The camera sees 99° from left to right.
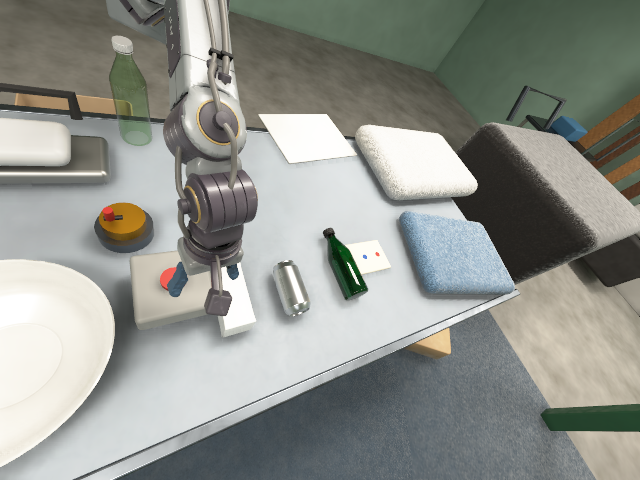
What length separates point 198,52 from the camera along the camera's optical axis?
0.828 feet

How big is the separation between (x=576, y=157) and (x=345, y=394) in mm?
2053

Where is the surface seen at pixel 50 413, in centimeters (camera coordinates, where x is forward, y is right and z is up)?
(39.0, -38.4, -24.7)

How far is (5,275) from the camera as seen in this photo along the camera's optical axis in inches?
16.85

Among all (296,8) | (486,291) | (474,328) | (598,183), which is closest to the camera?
(486,291)

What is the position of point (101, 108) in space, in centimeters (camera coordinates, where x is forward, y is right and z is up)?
(125.3, -100.0, 60.2)

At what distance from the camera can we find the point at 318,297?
68.6cm

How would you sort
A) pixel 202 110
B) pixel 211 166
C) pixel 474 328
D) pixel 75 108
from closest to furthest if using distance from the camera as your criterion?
pixel 202 110
pixel 211 166
pixel 75 108
pixel 474 328

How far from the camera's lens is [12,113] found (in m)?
0.63

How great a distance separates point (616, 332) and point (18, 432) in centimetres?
423.9

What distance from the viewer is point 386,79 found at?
4001 millimetres

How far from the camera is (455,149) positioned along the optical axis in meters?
3.64

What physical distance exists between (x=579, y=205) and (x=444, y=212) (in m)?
0.75

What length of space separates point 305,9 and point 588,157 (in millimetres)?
3645

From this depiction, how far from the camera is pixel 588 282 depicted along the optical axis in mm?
3115

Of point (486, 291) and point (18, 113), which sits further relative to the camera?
point (486, 291)

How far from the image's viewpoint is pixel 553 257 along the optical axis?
1.30 m

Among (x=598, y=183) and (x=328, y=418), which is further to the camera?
(x=598, y=183)

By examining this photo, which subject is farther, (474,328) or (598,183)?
(474,328)

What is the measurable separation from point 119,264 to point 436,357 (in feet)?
5.55

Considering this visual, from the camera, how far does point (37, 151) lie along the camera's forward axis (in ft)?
1.73

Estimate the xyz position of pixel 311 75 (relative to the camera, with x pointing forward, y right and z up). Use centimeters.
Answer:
(315.5, -9.8, 189.5)

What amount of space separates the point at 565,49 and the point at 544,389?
415.8 centimetres
